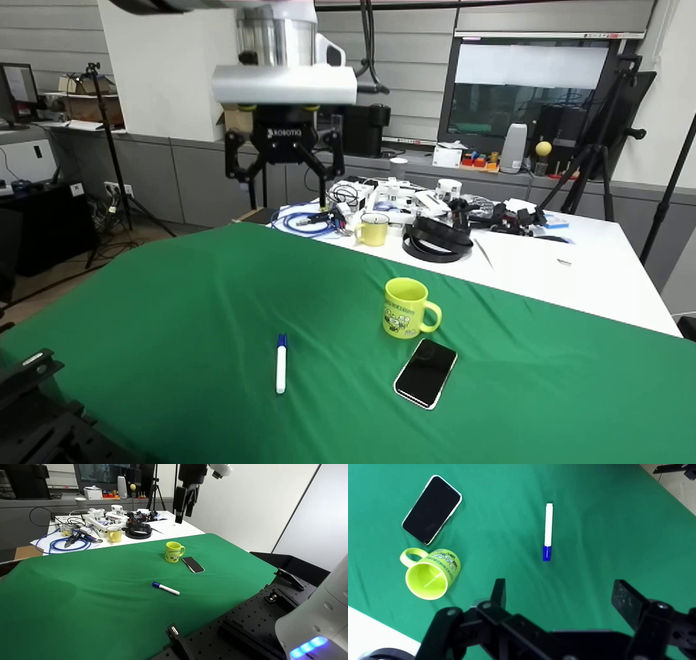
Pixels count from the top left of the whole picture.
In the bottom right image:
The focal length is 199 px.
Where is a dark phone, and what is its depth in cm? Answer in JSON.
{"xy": [432, 510], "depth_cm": 44.4}
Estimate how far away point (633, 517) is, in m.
0.447
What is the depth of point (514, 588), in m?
0.519
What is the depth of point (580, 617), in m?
0.544
